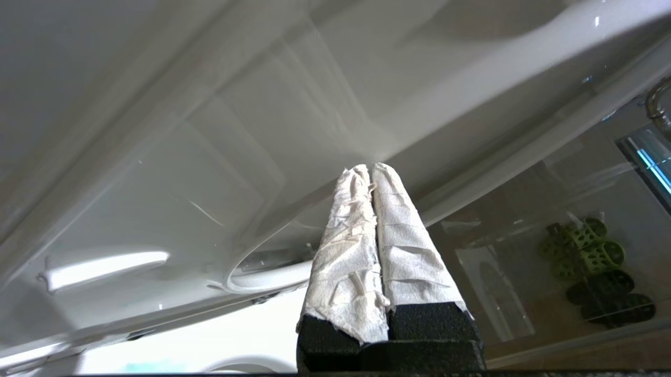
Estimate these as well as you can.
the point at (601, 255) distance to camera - 111 centimeters.
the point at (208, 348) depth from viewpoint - 35 centimeters.
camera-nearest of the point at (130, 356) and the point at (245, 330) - The point at (130, 356).
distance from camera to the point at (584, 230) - 112 centimeters.
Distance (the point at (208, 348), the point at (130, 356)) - 8 centimeters.
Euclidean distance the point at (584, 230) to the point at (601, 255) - 10 centimeters.
